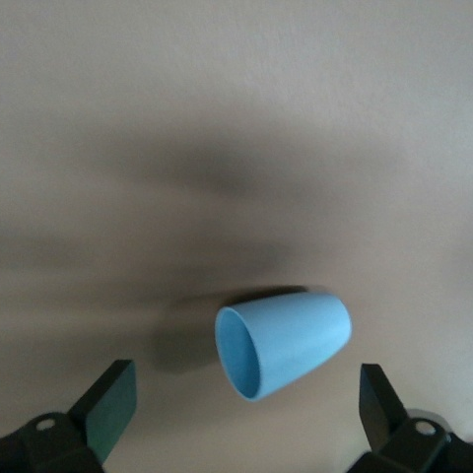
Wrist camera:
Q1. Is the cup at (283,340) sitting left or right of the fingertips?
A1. right

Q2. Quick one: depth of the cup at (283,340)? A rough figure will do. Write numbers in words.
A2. twenty-nine centimetres

